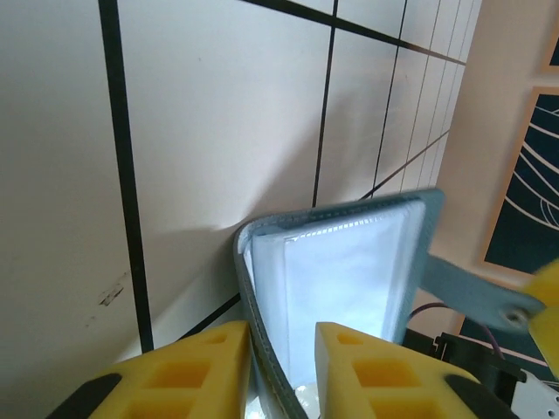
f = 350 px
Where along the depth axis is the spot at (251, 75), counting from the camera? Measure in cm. Somewhere near 10.5 cm.
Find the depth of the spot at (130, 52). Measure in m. 0.070 m from the camera.
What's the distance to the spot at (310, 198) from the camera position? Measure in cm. Its depth is about 16.6 cm.
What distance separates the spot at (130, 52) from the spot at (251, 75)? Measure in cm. Estimated: 4.2 cm.
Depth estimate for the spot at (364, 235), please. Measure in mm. The depth is 141 mm.
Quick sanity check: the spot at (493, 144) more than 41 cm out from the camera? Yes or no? Yes.
